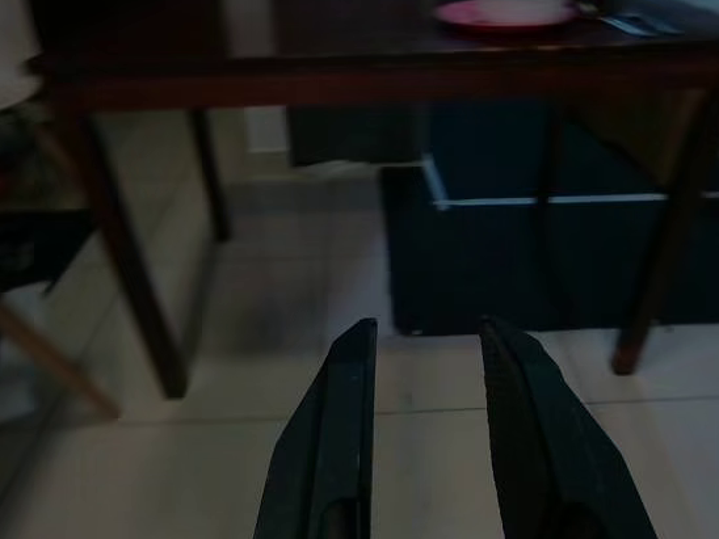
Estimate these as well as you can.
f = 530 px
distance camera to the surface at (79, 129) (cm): 75.1
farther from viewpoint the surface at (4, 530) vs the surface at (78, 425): surface at (78, 425)
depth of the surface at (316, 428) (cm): 7.7
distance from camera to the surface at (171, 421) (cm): 102.1
